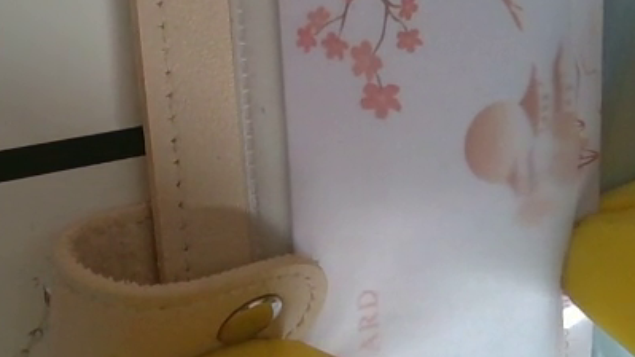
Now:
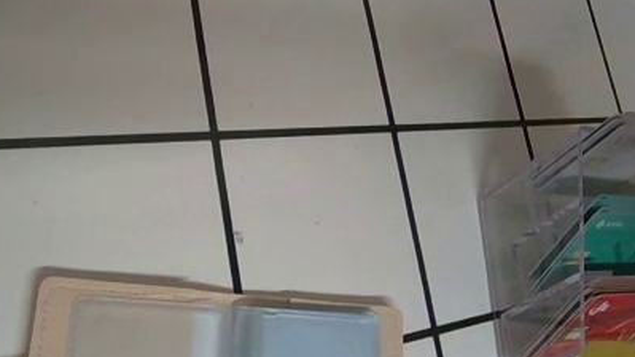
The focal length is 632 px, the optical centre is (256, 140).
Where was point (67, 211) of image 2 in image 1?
out of view
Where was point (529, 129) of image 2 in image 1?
out of view
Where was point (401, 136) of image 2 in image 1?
out of view
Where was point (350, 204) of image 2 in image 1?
out of view
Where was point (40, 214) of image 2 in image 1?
out of view
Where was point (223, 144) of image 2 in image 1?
out of view
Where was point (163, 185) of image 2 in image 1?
out of view
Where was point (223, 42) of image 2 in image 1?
out of view
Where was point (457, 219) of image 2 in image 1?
out of view
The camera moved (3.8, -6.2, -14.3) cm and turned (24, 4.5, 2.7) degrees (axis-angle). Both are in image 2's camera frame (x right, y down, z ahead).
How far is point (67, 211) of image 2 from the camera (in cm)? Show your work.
In image 1: out of view, so can't triangulate
Depth by eye ≈ 23.3 cm
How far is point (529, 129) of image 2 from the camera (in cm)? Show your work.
In image 1: out of view, so can't triangulate
Depth by eye ≈ 36.7 cm
